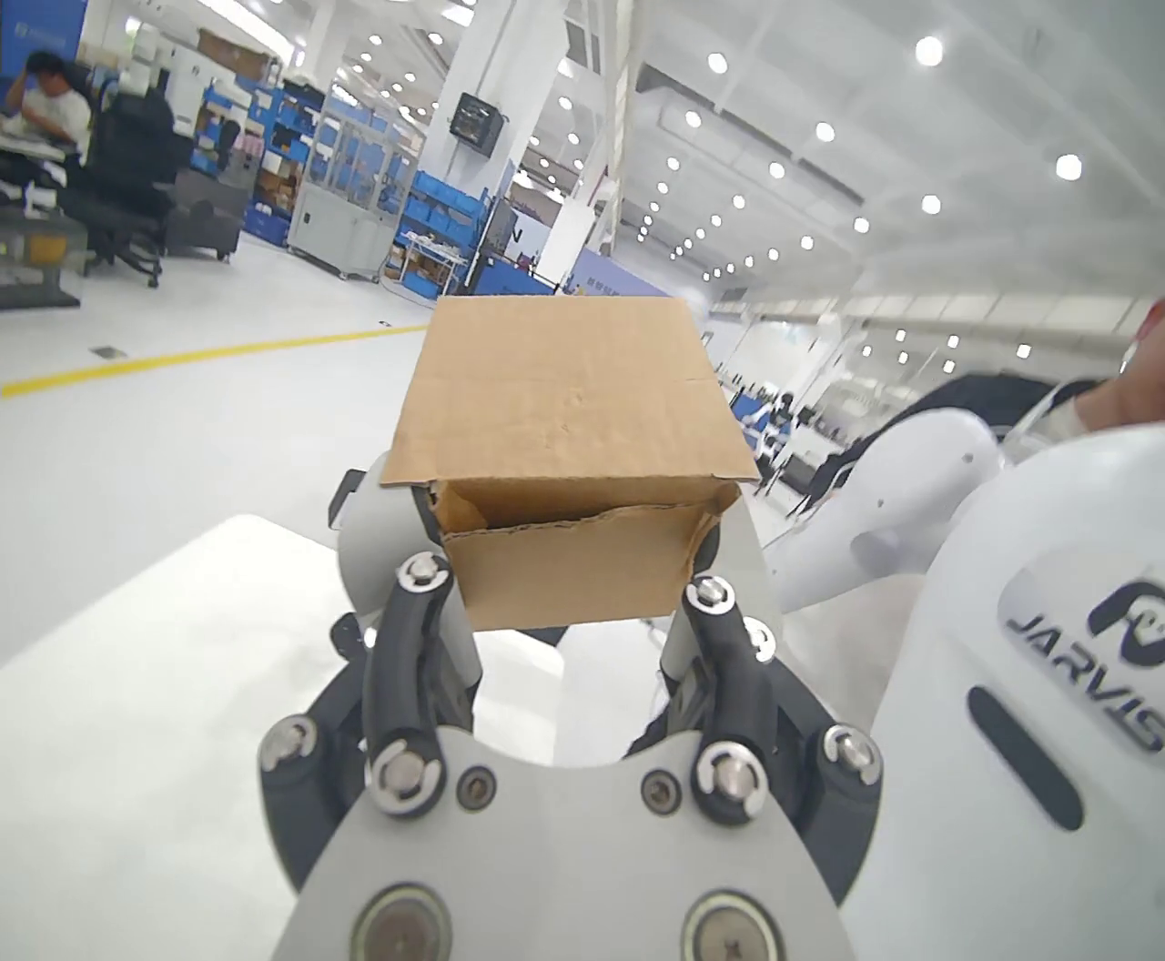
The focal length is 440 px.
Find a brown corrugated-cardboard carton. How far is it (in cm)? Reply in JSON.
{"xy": [563, 408], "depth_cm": 10.6}
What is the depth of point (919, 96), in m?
4.762
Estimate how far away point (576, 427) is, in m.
0.103
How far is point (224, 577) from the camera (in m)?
0.589
